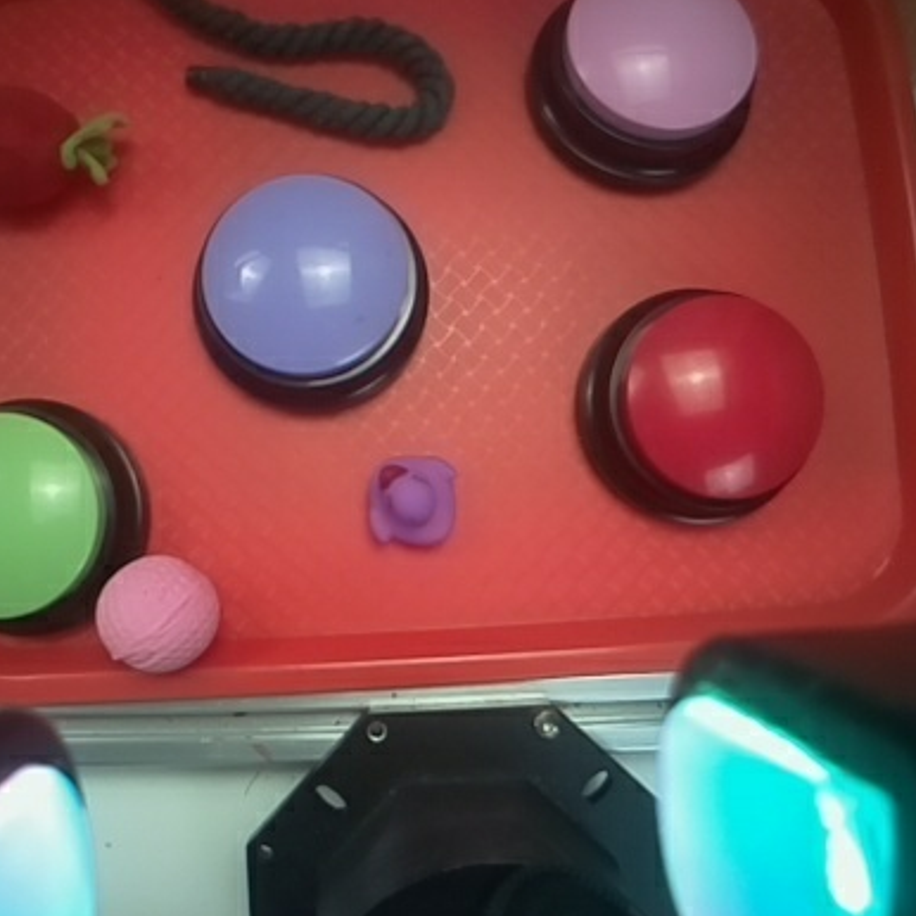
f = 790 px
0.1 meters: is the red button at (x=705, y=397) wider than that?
No.

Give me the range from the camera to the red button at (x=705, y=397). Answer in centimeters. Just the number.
25.7

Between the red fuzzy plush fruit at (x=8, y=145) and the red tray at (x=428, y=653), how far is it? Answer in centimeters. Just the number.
23.0

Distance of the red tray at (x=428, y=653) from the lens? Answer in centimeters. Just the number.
27.6

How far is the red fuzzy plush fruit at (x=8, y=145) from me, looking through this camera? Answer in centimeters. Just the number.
26.4

